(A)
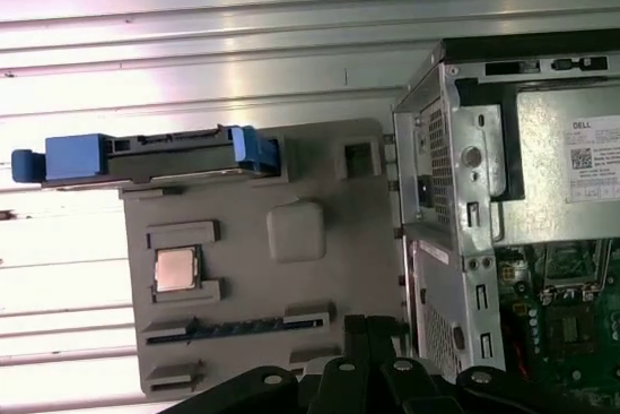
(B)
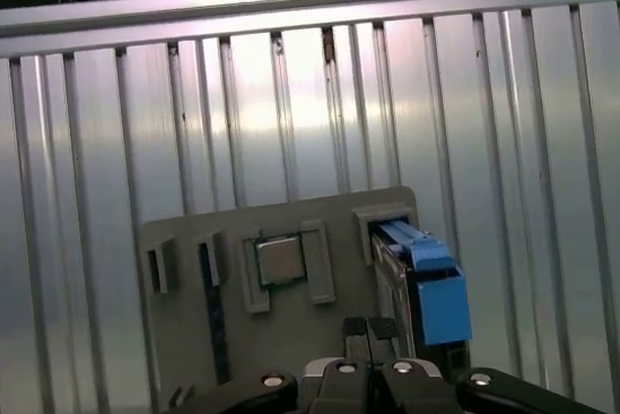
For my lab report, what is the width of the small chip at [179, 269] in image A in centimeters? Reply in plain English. Approximately 3.3 cm.
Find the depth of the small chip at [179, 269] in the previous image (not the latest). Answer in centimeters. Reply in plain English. About 35.5 cm from the camera.
